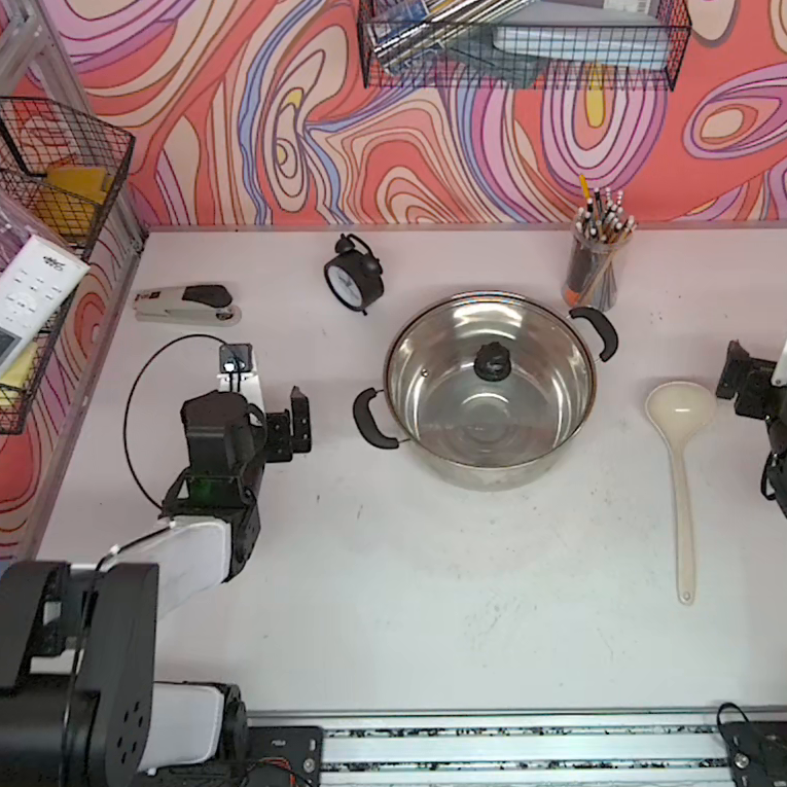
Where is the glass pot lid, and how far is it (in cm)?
(490, 378), 88.4 cm
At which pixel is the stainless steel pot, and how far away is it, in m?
(487, 393), 1.032 m
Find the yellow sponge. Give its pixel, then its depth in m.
(72, 195), 0.790 m
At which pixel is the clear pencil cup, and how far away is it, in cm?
(603, 221), 100.6 cm
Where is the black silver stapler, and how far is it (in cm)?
(187, 302), 107.6 cm
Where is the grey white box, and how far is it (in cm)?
(585, 19), 89.1 cm
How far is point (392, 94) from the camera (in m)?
1.08
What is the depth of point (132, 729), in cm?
45.4
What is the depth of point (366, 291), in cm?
107.0
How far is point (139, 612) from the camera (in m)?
0.46
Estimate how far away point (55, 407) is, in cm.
103.3
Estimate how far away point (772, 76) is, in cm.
106.2
